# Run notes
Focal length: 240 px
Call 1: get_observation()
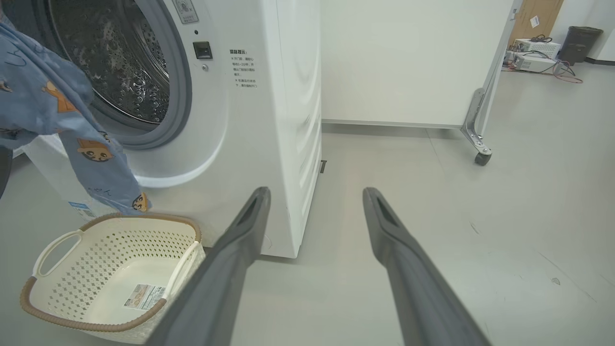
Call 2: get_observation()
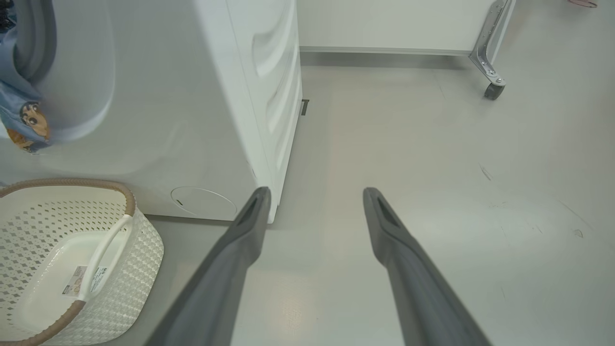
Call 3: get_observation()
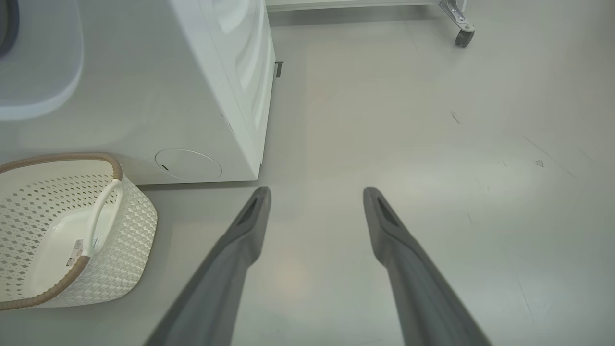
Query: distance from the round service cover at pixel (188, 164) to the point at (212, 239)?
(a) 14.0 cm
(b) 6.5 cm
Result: a
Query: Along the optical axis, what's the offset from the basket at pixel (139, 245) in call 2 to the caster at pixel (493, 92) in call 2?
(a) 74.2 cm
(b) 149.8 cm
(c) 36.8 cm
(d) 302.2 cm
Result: c
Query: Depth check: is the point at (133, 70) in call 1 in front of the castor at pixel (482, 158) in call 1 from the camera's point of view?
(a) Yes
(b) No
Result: a
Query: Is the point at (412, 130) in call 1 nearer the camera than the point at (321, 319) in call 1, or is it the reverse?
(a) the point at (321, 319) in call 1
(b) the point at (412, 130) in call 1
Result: a
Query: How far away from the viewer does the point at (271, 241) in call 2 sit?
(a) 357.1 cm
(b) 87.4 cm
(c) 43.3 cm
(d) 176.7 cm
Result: c
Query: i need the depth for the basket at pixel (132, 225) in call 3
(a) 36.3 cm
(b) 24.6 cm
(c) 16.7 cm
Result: a
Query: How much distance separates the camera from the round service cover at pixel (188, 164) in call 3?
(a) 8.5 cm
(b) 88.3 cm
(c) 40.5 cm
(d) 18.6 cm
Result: c
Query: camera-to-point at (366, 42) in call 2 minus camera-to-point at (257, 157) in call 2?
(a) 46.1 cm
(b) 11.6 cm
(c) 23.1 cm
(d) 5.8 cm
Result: a
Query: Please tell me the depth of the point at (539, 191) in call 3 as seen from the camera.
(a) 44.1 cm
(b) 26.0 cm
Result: a
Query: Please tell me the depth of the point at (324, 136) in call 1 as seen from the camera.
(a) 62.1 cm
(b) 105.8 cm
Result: b
